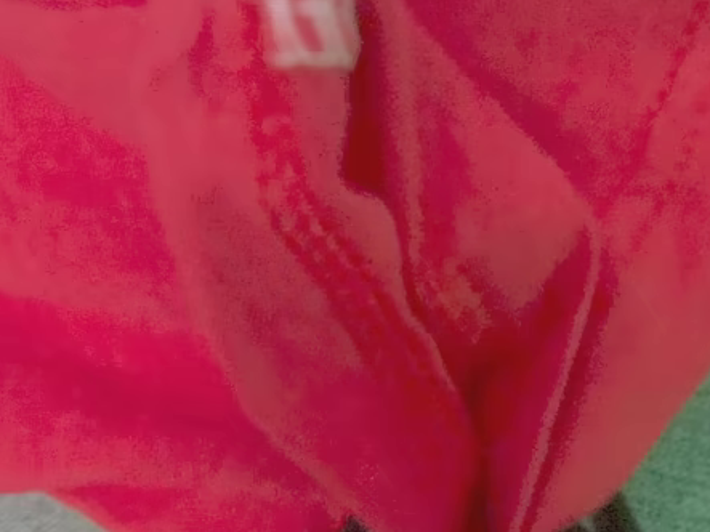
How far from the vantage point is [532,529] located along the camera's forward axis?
0.078 m

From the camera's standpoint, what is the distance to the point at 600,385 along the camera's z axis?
3.09 inches

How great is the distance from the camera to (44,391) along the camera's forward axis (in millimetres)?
112

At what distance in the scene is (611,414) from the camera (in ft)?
0.257

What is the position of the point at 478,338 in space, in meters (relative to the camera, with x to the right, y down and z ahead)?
(0.014, 0.008, 0.086)

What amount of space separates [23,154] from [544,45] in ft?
0.213

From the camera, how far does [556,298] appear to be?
0.082m

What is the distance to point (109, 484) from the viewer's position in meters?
0.112

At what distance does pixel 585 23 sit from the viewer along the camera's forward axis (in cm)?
8.7

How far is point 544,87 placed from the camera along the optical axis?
3.52 inches

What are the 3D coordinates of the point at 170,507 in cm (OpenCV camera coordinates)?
(-2.5, 3.4, 11.2)

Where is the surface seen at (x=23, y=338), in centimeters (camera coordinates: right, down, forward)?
(-4.5, 1.0, 11.5)

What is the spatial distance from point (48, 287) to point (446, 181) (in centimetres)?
5.6

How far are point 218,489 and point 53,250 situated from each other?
0.121 ft

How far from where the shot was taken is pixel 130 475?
108mm
